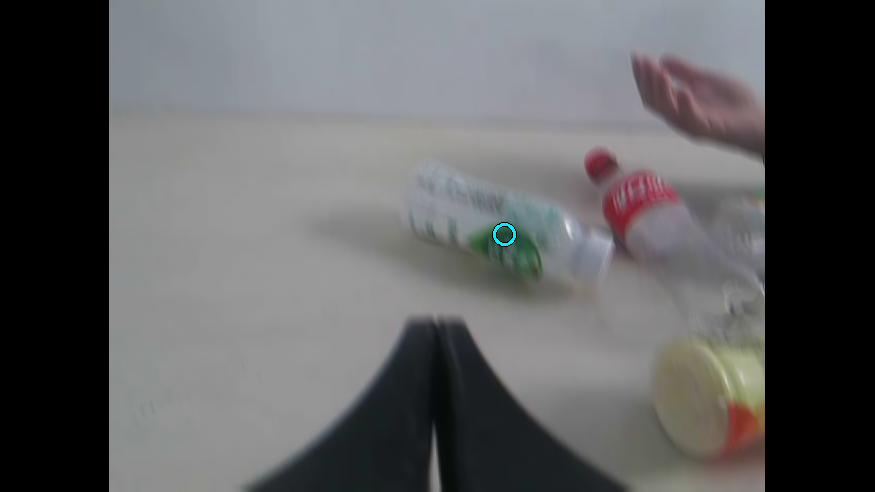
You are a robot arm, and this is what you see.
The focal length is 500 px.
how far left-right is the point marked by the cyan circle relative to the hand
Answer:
2.1 inches right
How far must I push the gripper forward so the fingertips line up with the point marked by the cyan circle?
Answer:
10.7 inches
